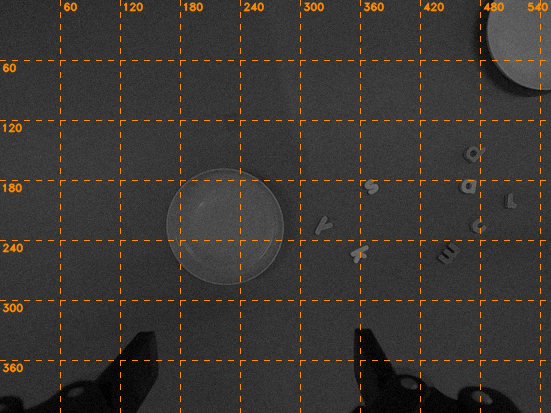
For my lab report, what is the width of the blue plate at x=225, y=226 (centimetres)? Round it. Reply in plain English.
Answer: Width-wise, the blue plate at x=225, y=226 comes in at 20 cm.
